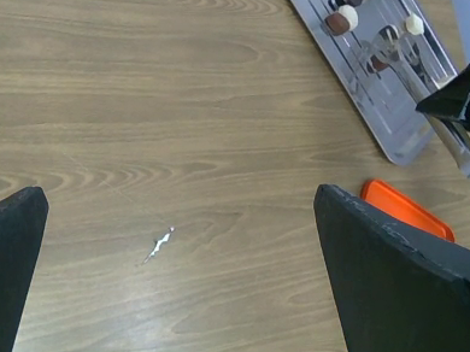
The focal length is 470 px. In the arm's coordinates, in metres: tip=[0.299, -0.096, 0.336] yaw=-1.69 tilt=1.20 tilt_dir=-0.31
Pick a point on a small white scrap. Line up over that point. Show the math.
Small white scrap: pixel (164, 239)
Spot straight below the gripper: (26, 247)
Offset right in the image ≈ 0.142 m
Offset up in the image ≈ 0.011 m
Image right, in the arm's axes = (cos(yaw), sin(yaw)) = (cos(-1.69), sin(-1.69)) = (-0.119, -0.993)
Image up, in the arm's axes = (-sin(yaw), cos(yaw)) = (0.993, -0.119)
Move = offset right * image right + offset up * image up = 0.142 * (-0.119, -0.993) + 0.011 * (0.993, -0.119) = (-0.006, -0.142) m
Goal = tip + move = (0.299, -0.096) + (-0.006, -0.142) = (0.293, -0.238) m
Length of the move = sqrt((-0.006)^2 + (-0.142)^2) = 0.142 m
Lined up already (within 0.02 m)? 0.142 >= 0.02, so no
